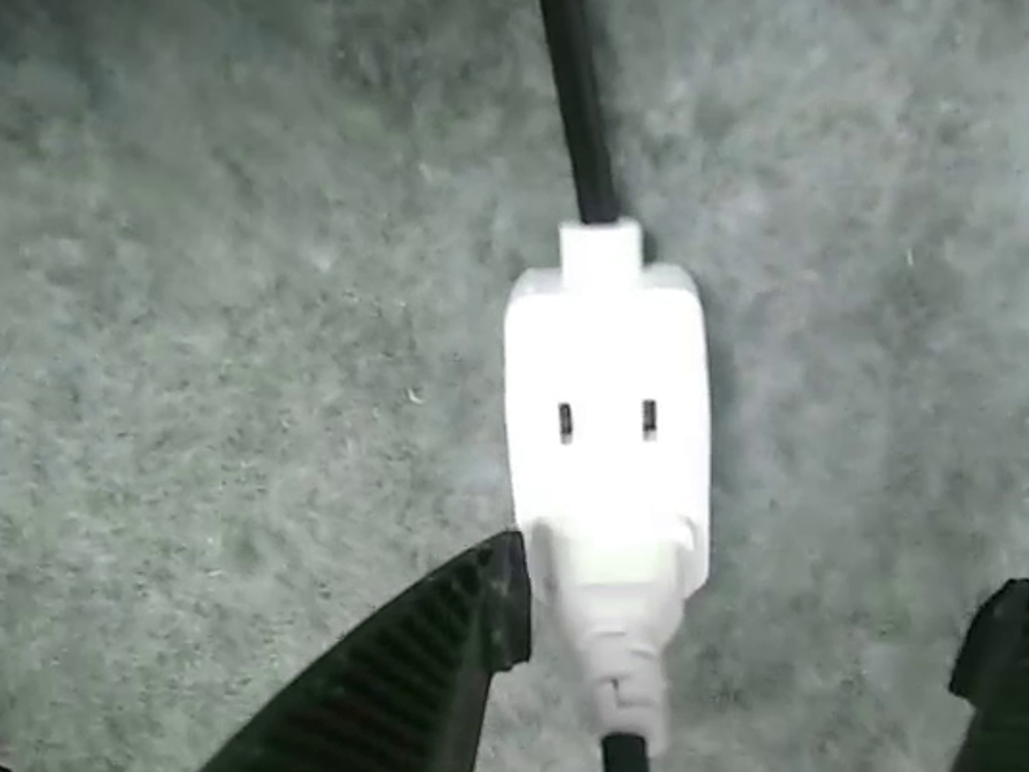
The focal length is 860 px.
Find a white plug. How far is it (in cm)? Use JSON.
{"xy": [604, 332], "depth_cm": 12.2}
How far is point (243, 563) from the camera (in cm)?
15.5
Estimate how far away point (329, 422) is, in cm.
14.4
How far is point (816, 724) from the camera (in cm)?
17.5
